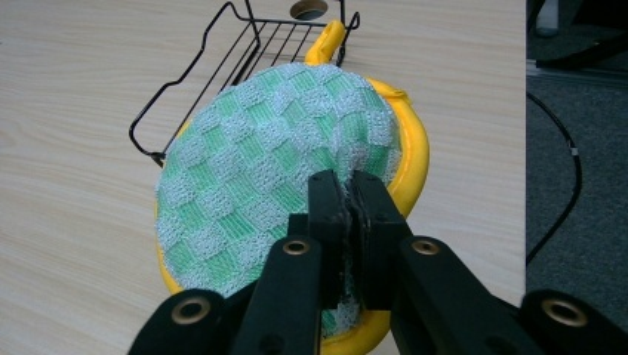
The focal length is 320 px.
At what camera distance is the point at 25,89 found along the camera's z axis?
0.403 m

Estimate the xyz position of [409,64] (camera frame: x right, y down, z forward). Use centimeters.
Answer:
(10.1, -11.8, 33.7)

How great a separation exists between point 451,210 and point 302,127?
172 millimetres

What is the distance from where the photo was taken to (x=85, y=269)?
263 mm

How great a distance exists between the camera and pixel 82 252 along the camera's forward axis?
10.72 inches

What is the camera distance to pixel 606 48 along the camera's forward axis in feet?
3.447

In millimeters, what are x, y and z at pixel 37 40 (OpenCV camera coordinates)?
(-398, -197, 462)

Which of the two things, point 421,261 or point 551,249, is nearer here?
point 421,261

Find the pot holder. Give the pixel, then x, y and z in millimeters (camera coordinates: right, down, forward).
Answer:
(274, 170), at (-14, -2, 116)

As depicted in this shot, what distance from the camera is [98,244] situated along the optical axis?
0.274 metres

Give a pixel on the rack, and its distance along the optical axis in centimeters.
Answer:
(245, 45), 39.0 centimeters

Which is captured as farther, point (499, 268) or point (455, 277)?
point (499, 268)

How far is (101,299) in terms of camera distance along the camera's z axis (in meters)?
0.249

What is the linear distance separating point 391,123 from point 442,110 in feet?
0.646

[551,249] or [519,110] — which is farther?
[551,249]

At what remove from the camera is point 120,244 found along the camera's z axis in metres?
0.271

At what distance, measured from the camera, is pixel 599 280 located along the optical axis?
80.3 centimetres

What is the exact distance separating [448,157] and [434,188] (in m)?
0.033

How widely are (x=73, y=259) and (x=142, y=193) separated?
0.076 m
